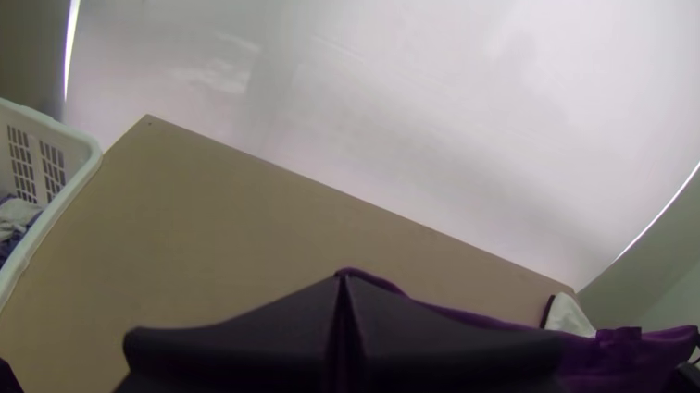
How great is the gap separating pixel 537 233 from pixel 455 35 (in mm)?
618

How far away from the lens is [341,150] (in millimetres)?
677

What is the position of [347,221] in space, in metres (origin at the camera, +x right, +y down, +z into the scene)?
(-0.004, 0.043, 0.548)

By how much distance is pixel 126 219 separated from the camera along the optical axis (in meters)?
0.34

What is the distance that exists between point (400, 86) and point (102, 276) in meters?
0.58

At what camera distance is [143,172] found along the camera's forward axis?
1.330 feet

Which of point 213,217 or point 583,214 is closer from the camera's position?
point 213,217

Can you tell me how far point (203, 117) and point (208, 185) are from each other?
252 mm

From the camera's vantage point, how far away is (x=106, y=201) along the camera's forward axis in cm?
34.0

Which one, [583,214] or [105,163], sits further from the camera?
[583,214]

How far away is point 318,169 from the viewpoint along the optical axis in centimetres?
70.6

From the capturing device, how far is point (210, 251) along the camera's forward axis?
1.238 ft

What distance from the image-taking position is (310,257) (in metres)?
0.45

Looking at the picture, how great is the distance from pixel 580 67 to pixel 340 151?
579 millimetres

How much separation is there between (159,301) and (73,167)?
1.022 feet

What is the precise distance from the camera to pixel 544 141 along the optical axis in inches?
25.29

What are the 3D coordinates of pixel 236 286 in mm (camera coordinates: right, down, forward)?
(-138, 109, 362)

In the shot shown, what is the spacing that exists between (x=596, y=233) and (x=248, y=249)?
1.05 meters

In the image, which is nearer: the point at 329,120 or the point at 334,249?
the point at 334,249

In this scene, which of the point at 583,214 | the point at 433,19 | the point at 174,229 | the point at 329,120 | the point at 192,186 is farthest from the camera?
the point at 583,214

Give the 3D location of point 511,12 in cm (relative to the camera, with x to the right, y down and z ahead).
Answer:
(30.8, -34.9, 47.6)

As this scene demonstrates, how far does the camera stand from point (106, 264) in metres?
0.29

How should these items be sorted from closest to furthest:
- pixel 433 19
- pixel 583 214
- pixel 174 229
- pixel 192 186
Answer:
pixel 174 229 < pixel 192 186 < pixel 433 19 < pixel 583 214
